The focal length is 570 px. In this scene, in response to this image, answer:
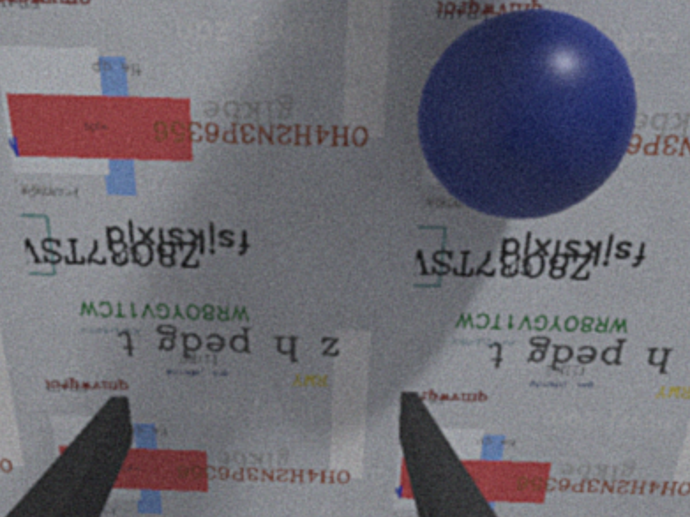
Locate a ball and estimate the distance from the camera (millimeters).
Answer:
[526, 113], 156 millimeters

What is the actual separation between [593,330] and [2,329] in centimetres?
26.1

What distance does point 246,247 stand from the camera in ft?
0.778

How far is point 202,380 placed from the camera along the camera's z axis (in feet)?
0.851

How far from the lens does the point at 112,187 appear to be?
226 mm

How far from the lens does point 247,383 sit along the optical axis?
0.261 metres

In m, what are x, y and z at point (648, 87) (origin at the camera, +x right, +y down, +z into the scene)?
(0.114, -0.065, 0.218)

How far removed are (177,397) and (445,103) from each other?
180mm

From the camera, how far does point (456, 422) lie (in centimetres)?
27.1

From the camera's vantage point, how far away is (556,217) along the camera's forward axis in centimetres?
23.6

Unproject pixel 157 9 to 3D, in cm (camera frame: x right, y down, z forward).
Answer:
(-6.9, -9.2, 20.3)

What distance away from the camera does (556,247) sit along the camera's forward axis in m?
0.241

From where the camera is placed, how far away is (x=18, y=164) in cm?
22.2
